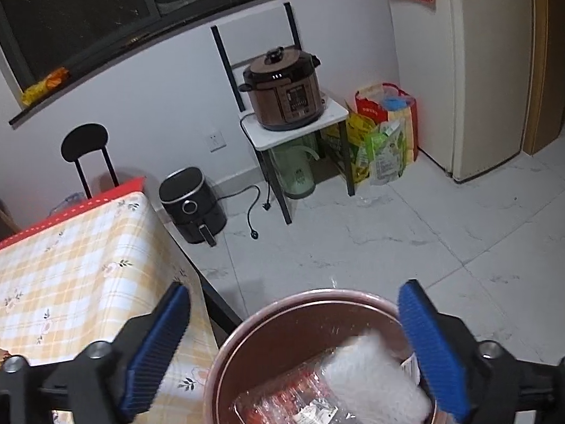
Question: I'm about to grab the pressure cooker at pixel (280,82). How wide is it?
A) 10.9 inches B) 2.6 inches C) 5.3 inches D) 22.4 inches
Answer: A) 10.9 inches

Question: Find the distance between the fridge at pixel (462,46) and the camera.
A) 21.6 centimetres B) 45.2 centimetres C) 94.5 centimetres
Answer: C) 94.5 centimetres

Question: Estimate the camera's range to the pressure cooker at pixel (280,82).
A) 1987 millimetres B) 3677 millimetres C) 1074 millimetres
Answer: C) 1074 millimetres

